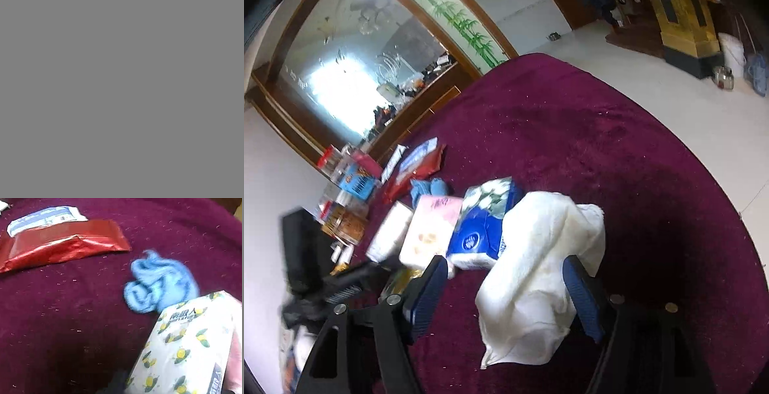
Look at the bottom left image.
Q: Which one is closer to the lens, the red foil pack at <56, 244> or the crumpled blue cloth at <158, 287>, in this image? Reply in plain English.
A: The crumpled blue cloth is in front.
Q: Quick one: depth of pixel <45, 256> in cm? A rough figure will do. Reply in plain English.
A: I'd say 20 cm.
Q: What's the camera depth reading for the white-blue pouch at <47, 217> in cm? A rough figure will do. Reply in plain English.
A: The camera is 25 cm from the white-blue pouch at <47, 217>.
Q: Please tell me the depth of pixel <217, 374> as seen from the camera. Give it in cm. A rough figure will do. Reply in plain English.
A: Pixel <217, 374> sits about 7 cm away.
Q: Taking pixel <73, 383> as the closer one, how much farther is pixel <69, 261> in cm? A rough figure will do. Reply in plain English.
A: 8 cm, approximately.
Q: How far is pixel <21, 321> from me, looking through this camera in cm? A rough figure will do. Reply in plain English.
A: Maybe 16 cm.
